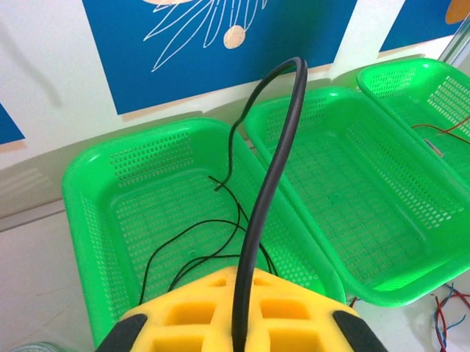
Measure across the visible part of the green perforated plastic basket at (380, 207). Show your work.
Actual span ≈ 37.3 cm
Edge pixels: (309, 91), (436, 286)
Apparent span = √((436 - 309)² + (286 - 91)²) = 233 px
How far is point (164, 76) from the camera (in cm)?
41.7
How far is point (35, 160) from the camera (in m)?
0.42
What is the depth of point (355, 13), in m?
0.49
